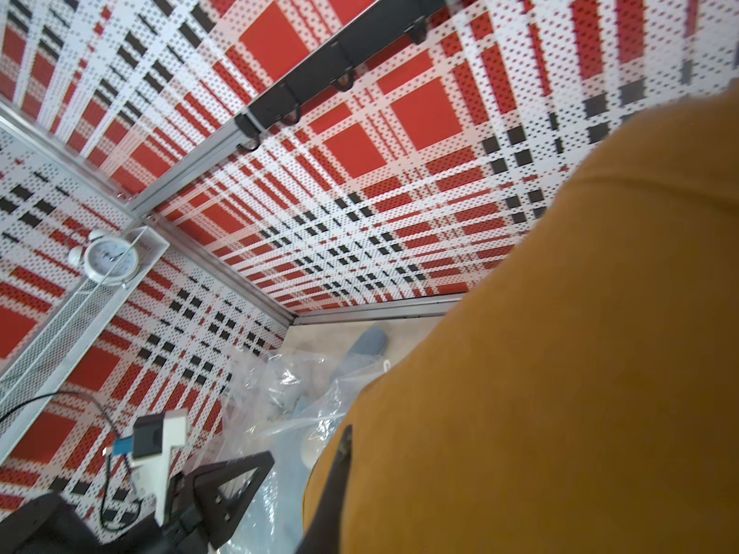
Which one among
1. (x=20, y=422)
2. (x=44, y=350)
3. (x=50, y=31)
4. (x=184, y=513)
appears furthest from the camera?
(x=44, y=350)

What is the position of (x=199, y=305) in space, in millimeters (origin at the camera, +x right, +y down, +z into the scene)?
(-427, 66, 793)

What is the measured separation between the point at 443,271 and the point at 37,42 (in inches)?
27.87

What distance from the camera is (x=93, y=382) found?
61.9 centimetres

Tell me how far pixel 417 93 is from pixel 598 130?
21.0cm

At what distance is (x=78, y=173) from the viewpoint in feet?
2.023

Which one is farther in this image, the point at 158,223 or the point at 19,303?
the point at 158,223

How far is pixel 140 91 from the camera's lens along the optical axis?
0.453 m

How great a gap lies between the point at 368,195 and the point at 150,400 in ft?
2.072

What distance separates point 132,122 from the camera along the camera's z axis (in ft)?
1.665

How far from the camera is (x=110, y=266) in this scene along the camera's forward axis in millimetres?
584

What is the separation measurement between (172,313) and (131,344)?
0.317ft

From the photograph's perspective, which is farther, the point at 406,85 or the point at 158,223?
the point at 158,223

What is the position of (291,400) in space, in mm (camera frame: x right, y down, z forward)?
(-172, 256, 698)

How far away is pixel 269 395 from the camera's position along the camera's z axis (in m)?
0.718

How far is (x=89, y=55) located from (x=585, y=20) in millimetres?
599

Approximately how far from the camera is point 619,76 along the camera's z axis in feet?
0.979

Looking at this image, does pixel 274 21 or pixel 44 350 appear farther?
pixel 44 350

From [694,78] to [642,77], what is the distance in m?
0.043

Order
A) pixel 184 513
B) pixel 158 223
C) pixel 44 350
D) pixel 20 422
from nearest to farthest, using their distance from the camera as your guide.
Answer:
pixel 184 513
pixel 20 422
pixel 44 350
pixel 158 223

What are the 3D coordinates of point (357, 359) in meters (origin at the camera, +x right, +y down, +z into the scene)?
(-0.024, 0.160, 0.653)

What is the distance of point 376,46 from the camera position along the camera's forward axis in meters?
0.290

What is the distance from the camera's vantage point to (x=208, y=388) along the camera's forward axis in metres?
0.786
